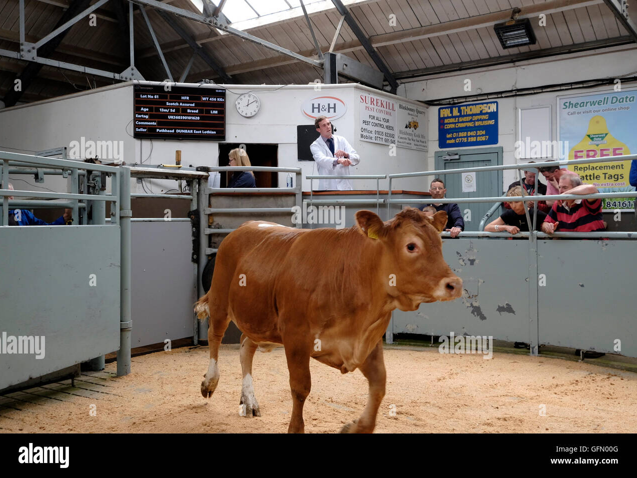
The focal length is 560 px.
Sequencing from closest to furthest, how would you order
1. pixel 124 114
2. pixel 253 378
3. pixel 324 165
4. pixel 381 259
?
pixel 381 259 → pixel 253 378 → pixel 324 165 → pixel 124 114

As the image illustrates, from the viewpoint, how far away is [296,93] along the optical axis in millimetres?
11547

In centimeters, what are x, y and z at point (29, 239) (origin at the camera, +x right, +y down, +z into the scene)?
(-206, 1, 396)

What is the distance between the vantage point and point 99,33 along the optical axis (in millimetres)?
13865

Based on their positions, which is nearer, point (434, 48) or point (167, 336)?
point (167, 336)

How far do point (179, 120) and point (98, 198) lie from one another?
22.6 ft

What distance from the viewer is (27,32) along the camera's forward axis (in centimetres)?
1261

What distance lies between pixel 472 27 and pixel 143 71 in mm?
9162

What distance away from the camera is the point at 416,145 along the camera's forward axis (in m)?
12.8

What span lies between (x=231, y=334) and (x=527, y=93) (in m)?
8.35

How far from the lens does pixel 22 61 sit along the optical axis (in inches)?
528

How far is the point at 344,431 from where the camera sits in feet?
9.43

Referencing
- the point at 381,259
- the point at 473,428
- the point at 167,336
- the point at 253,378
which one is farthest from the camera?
the point at 167,336

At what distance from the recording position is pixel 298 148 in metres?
11.5

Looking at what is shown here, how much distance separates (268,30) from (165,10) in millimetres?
3232

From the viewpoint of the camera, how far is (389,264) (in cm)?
273

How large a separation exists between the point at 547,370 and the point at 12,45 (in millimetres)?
13654

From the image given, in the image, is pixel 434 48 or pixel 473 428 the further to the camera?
pixel 434 48

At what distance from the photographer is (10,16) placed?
12161 millimetres

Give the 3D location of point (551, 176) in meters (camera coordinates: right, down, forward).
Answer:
(2.58, -0.69, 6.16)

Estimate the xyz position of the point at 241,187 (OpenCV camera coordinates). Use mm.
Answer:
(-956, -642, 6906)

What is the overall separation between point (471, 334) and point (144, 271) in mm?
3655

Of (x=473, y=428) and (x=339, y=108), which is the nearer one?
(x=473, y=428)
